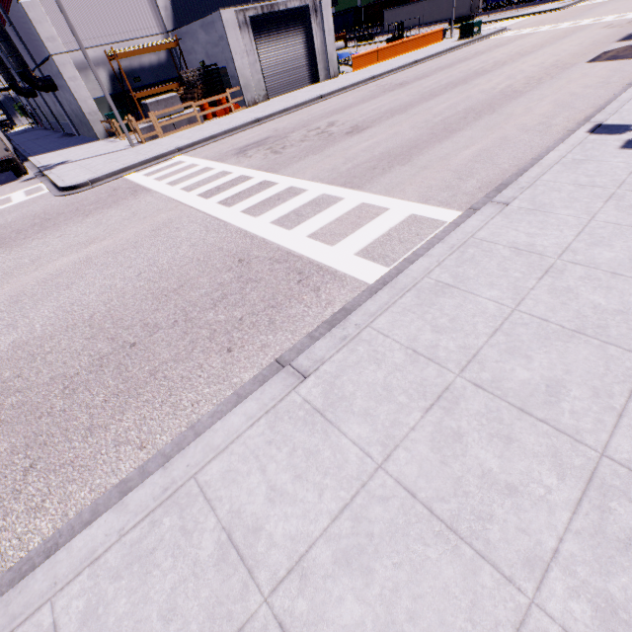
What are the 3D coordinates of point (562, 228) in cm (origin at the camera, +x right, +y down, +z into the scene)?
(387, -137, 496)

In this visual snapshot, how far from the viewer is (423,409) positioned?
3.17 metres

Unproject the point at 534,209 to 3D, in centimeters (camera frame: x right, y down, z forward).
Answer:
(382, -185, 551)

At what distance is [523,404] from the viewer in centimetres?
302

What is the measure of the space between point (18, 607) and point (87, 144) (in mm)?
28736

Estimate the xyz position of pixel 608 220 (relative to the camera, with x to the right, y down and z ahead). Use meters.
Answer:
(4.54, -1.48, 4.89)

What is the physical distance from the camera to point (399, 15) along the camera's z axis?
50.4 m

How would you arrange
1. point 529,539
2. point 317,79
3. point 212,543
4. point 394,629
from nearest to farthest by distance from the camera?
point 394,629 → point 529,539 → point 212,543 → point 317,79

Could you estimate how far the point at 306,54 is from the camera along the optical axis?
23.1 m

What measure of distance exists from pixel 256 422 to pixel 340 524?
131 cm

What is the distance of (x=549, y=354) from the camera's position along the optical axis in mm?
3369

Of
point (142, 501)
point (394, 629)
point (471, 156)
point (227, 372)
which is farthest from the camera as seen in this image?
point (471, 156)

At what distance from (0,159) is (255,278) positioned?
71.6ft

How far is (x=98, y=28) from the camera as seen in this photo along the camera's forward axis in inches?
823

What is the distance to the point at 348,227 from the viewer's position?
6.85 m

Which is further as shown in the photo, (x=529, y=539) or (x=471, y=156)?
(x=471, y=156)

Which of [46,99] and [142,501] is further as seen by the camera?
[46,99]

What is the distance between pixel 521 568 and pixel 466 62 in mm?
26930

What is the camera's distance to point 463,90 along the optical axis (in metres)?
14.6

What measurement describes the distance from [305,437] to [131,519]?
1718 millimetres

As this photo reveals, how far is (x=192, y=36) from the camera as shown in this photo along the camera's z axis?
2164 cm

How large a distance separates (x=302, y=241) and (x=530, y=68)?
17360mm

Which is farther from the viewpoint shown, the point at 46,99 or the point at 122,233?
the point at 46,99
